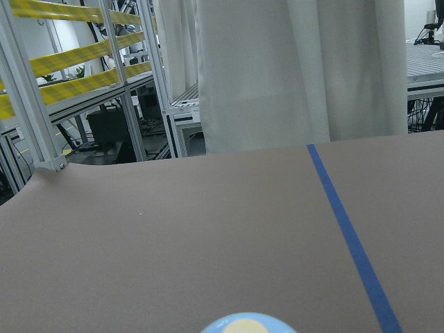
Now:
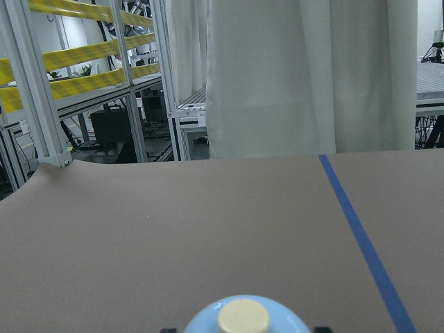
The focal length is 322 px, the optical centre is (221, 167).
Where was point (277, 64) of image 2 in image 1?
[267, 55]
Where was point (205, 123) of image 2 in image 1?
[199, 119]
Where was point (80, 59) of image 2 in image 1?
[72, 61]
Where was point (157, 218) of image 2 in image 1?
[150, 215]
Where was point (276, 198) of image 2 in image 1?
[265, 189]
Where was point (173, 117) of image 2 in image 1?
[167, 114]
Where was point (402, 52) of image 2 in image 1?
[390, 37]
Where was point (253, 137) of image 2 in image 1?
[248, 130]
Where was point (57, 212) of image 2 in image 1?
[54, 215]
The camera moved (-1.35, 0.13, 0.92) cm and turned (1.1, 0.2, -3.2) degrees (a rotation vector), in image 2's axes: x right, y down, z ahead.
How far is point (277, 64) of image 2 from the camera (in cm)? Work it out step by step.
Match in image 1: (267, 55)
Lens distortion: small
Corrected for the turn = (267, 55) rotated by (-1.1, -0.2, 3.2) degrees = (272, 65)
Shift in x = 272 - 277 = -5 px, too small to triangulate
Estimated depth ≈ 93.3 cm
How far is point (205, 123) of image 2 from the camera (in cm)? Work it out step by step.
Match in image 1: (199, 119)
Lens distortion: small
Corrected for the turn = (199, 119) rotated by (-1.1, -0.2, 3.2) degrees = (200, 124)
Shift in x = 200 - 205 = -5 px, too small to triangulate
Estimated depth ≈ 104.6 cm
